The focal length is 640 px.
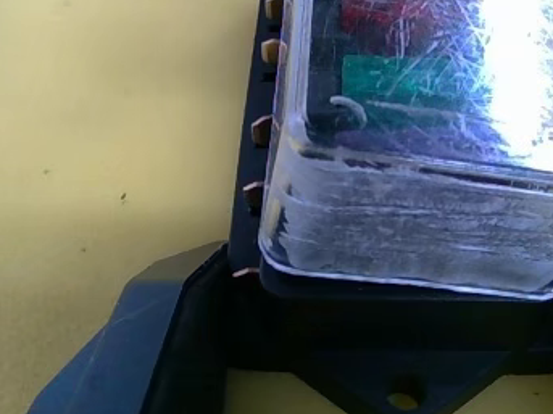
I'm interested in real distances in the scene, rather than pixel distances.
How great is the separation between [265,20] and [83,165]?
1.72 inches

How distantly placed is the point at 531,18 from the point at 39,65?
0.314 ft

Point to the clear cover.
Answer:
[461,52]

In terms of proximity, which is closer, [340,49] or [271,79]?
[340,49]

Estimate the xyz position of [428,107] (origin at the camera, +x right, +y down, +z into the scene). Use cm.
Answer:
(1.7, -1.1, 6.9)

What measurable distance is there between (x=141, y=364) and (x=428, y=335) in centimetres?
3.7

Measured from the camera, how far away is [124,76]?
0.130 metres

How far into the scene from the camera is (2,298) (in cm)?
10.0

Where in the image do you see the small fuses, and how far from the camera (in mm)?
[405,86], 71 mm

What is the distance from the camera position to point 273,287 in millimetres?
78

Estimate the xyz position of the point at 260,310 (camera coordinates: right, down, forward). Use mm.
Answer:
(-2, 13, 84)

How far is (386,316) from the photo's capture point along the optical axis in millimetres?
79

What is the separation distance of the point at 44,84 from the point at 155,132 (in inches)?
1.03

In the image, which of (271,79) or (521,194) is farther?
(271,79)

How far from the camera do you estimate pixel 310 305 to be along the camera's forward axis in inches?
3.07

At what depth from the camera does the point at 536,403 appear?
0.091 metres

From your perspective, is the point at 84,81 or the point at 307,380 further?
the point at 84,81

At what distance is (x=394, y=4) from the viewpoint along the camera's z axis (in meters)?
0.081

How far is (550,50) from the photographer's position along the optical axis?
3.04 inches
